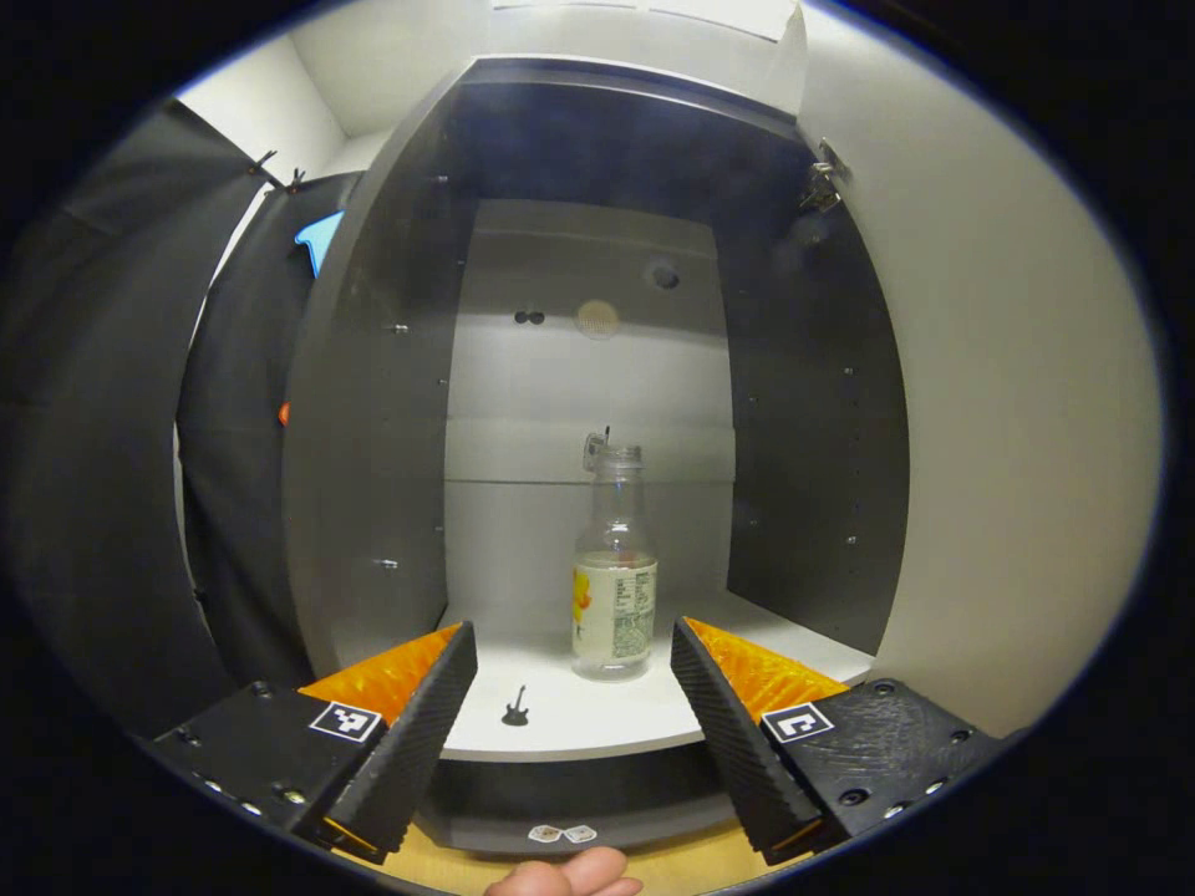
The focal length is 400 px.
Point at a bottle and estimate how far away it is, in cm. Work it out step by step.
Position in the image: (615, 551)
Endpoints: (574, 561), (656, 564)
Size in pixels = √((656 - 574)² + (564 - 561)²) = 82 px
Physical size ≈ 5.5 cm
Depth = focal length × physical size / size in pixels = 400 × 5.5 / 82 = 26.8 cm
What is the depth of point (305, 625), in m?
0.113
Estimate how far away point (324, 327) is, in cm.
12.2
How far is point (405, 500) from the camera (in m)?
0.254
